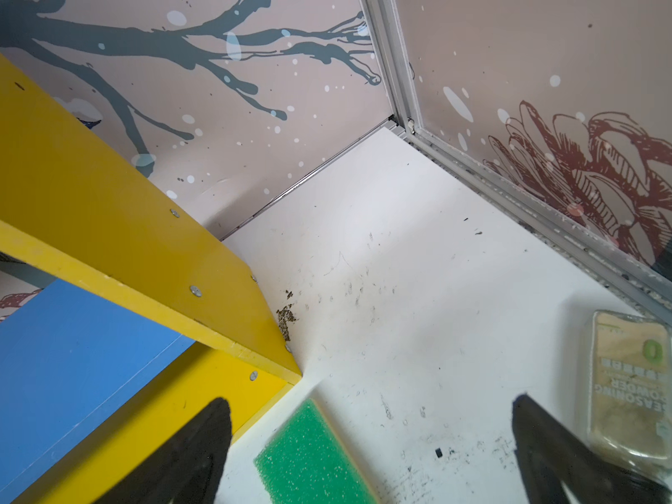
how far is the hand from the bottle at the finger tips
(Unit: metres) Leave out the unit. 0.180
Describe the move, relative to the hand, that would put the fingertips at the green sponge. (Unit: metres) left 0.053 / down 0.176 / forward 0.074
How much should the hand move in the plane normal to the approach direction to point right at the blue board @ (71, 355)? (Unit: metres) left 0.234 / down 0.083
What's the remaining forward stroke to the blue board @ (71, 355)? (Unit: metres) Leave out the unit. 0.103
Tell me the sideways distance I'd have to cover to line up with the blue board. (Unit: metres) left 0.234
